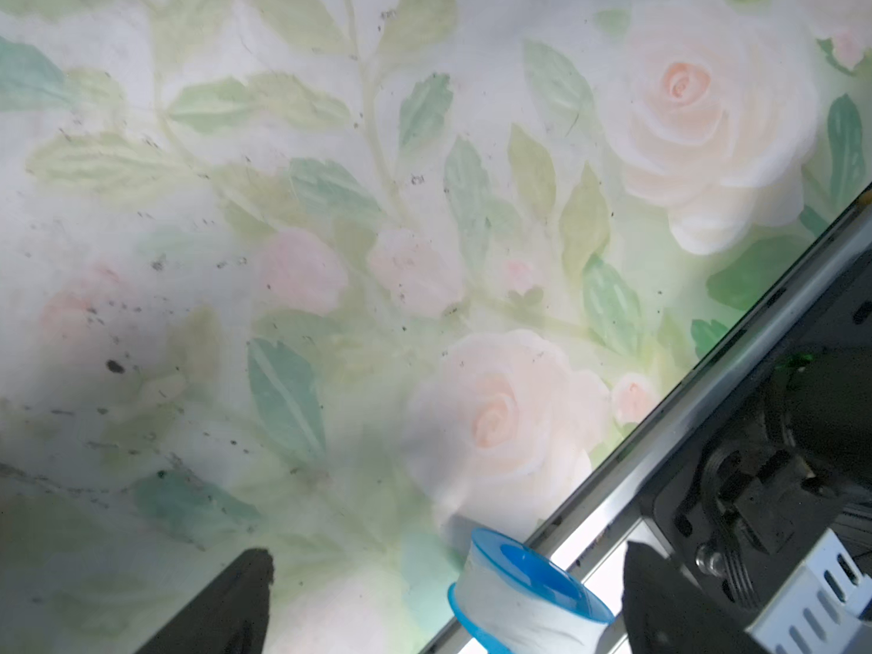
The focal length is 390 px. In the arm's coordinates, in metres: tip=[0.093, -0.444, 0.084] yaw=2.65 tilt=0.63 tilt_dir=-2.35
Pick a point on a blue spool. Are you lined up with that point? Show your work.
Blue spool: at (580, 604)
Going straight down, the gripper lands at: (410, 477)
Offset right in the picture ~ 0.052 m
Offset up in the picture ~ -0.032 m
Picture right, in the arm's axes = (cos(yaw), sin(yaw)) = (cos(2.65), sin(2.65)) = (-0.882, 0.472)
Picture up, in the arm's axes = (-sin(yaw), cos(yaw)) = (-0.472, -0.882)
Move = offset right * picture right + offset up * picture up = 0.052 * (-0.882, 0.472) + (-0.032) * (-0.472, -0.882) = (-0.031, 0.053) m
Goal = tip + move = (0.093, -0.444) + (-0.031, 0.053) = (0.062, -0.391) m
Length of the move = sqrt((-0.031)**2 + 0.053**2) = 0.061 m
Lined up (within 0.02 m)? 0.061 >= 0.02, so no
